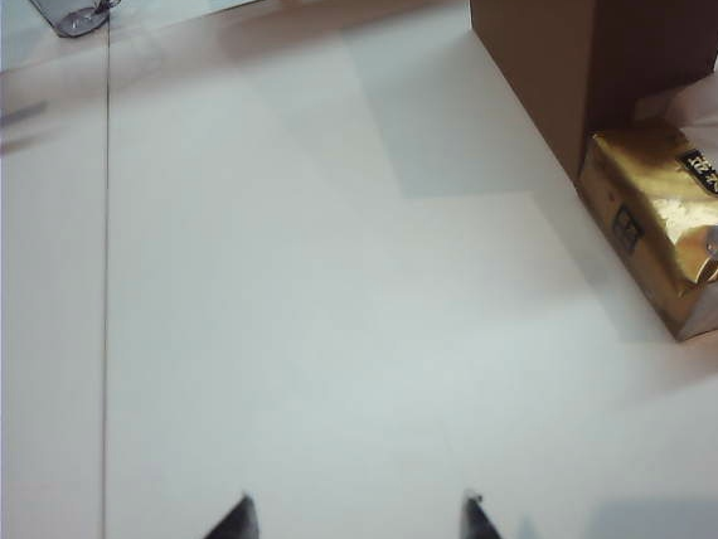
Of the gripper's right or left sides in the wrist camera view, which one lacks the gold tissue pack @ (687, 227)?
Left

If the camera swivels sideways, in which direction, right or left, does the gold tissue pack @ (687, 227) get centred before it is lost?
Right

